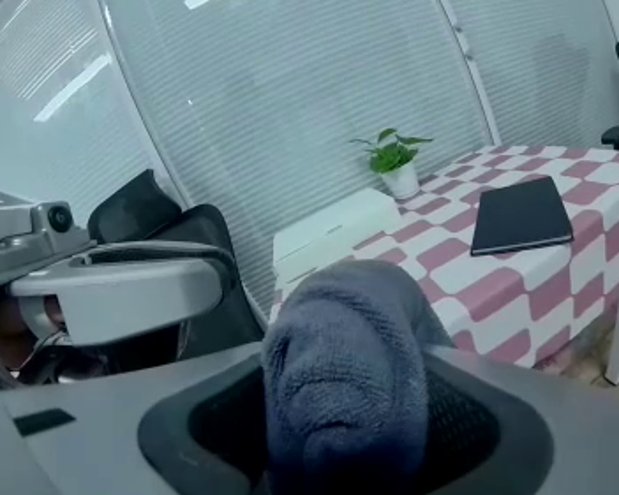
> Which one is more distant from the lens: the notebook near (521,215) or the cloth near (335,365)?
Farther: the notebook
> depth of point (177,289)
Around 116 mm.
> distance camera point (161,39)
667 mm, roughly.
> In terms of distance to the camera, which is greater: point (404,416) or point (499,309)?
Point (499,309) is farther.
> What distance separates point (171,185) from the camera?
It's 811 mm away.
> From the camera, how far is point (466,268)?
352 mm from the camera.
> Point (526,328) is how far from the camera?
Somewhere near 308 mm.
